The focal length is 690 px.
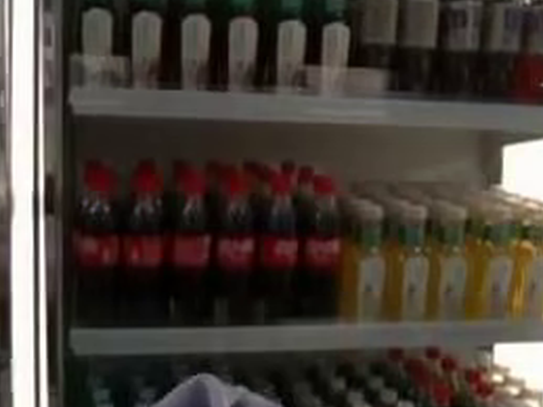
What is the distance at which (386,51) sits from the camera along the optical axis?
3.808ft

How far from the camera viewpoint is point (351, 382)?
1293 mm

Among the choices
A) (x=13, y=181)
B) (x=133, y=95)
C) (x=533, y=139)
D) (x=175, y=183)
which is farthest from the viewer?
(x=533, y=139)

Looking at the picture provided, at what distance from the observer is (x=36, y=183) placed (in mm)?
889

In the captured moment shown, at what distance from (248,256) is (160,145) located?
396 mm

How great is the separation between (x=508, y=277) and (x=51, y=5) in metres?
0.833

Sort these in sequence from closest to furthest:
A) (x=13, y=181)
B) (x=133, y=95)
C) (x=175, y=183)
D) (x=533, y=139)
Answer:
(x=13, y=181) < (x=133, y=95) < (x=175, y=183) < (x=533, y=139)

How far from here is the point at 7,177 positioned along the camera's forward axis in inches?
34.40

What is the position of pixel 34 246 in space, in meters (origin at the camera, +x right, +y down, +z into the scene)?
(-0.316, 0.057, 0.886)

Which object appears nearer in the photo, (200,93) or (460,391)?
(200,93)

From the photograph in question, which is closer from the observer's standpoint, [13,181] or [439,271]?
[13,181]

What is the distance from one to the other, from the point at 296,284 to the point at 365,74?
354mm

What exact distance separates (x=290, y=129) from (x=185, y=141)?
8.67 inches

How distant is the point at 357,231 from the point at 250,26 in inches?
14.33

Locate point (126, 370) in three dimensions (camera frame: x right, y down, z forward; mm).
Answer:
(-277, 317, 1268)

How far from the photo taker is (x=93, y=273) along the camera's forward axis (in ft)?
3.340

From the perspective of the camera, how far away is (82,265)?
1009 mm

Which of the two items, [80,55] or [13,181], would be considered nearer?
[13,181]

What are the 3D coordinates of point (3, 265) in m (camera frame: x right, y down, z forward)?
(-0.360, 0.082, 0.885)

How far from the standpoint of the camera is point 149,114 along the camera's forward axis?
3.377 ft

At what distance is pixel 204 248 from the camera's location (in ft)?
3.509

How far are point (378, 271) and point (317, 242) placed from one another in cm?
11.5

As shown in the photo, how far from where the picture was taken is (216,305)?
1.083m
